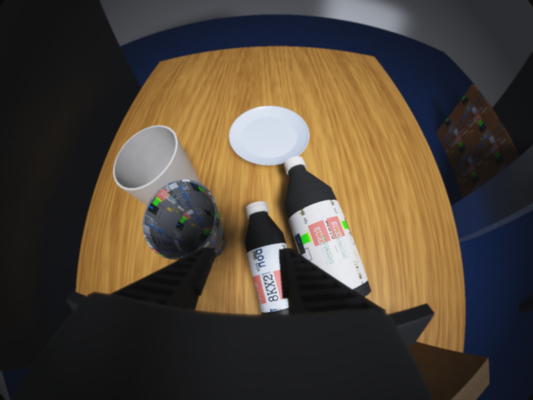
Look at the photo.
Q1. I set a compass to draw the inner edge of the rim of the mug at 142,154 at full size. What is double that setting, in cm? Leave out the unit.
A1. 9.1

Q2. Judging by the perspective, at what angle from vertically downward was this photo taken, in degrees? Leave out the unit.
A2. 24

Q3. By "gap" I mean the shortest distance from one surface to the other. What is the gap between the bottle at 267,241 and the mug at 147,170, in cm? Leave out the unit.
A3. 7.9

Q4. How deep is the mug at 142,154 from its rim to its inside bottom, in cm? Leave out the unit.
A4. 11.3

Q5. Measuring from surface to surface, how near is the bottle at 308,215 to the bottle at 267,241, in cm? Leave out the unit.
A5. 1.1

